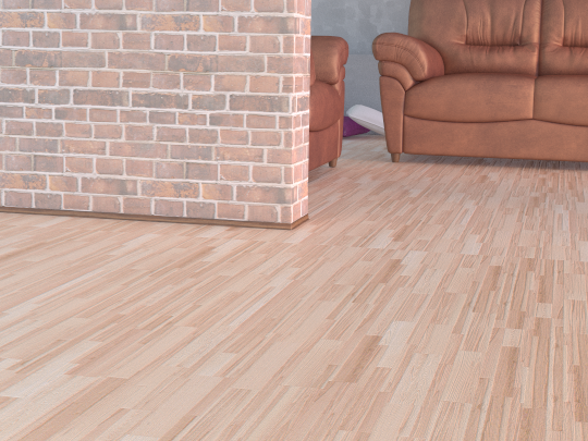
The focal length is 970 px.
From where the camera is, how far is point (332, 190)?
3878 millimetres

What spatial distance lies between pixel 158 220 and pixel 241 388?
157cm

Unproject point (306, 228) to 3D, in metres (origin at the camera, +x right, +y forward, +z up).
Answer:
(0.04, 3.05, -0.02)

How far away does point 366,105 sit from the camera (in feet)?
21.0

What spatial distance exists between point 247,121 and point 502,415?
1.68 m

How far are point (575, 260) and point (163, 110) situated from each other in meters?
1.35

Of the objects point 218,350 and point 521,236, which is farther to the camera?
point 521,236

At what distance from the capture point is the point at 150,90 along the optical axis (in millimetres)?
3069

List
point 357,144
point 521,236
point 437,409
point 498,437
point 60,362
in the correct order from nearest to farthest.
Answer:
point 498,437 < point 437,409 < point 60,362 < point 521,236 < point 357,144

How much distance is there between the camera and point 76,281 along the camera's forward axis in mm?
2345

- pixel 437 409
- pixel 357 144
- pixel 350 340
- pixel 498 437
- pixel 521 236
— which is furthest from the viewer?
pixel 357 144

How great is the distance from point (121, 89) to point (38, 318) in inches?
48.4

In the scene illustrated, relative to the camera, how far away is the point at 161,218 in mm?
3126

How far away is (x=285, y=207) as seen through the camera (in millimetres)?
3012

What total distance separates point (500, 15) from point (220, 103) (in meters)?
2.74

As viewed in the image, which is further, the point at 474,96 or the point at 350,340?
the point at 474,96

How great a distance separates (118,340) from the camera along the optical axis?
1.89 meters

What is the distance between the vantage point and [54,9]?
3111 mm

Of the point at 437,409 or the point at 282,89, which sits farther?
the point at 282,89

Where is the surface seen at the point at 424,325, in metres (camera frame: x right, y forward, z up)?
(0.27, 1.99, -0.21)

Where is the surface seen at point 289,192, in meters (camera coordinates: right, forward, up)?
(-0.01, 3.00, 0.09)

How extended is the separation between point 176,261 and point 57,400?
3.29 ft

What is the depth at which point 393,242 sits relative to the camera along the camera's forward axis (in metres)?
2.84
